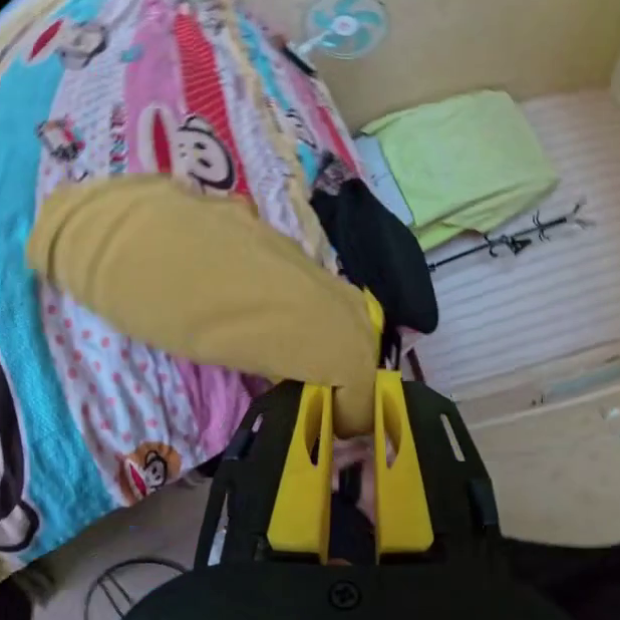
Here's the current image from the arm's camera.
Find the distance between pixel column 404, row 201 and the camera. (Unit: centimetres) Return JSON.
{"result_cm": 174.9}
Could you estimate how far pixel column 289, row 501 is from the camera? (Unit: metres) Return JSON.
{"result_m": 0.062}
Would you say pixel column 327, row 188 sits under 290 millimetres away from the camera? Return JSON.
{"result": false}
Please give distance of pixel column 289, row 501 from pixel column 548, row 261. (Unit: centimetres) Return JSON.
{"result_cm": 233.9}
